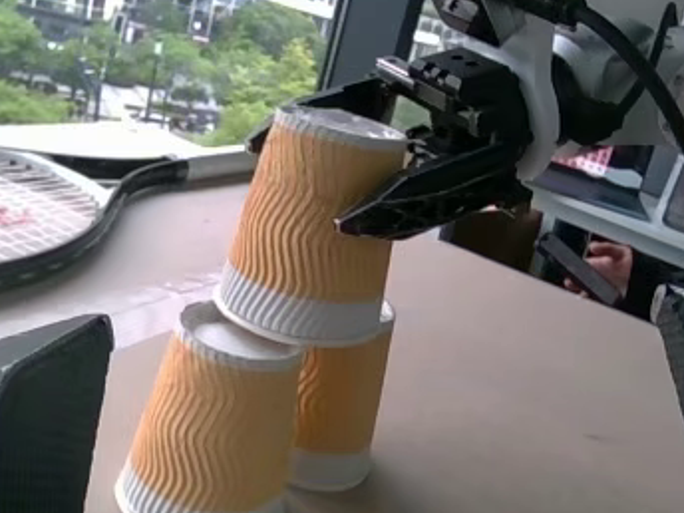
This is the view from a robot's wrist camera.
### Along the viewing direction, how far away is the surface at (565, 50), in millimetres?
368 millimetres.

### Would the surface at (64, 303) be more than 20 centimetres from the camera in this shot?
Yep.

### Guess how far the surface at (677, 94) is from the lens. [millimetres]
382 millimetres.

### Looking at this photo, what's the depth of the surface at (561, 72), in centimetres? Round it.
36 centimetres.

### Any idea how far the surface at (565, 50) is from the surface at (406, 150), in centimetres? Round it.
11 centimetres.

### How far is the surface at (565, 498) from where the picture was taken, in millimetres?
422 millimetres.

